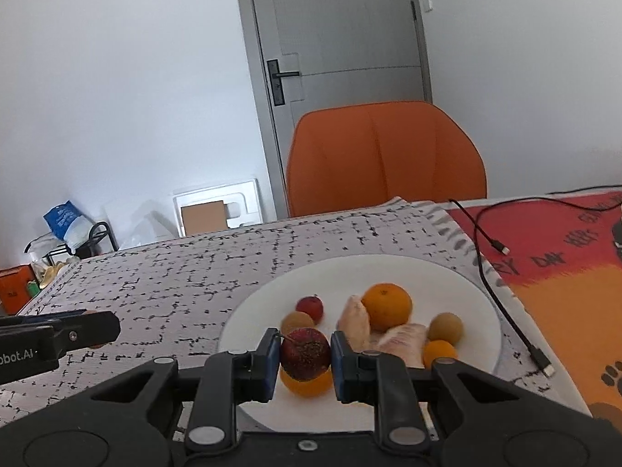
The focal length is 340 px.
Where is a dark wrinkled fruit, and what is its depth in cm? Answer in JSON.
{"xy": [304, 353], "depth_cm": 11.8}
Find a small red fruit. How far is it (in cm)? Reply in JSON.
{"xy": [312, 305], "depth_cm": 29.2}
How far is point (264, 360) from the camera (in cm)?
9.9
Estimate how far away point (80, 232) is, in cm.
164.6
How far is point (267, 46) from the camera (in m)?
1.436
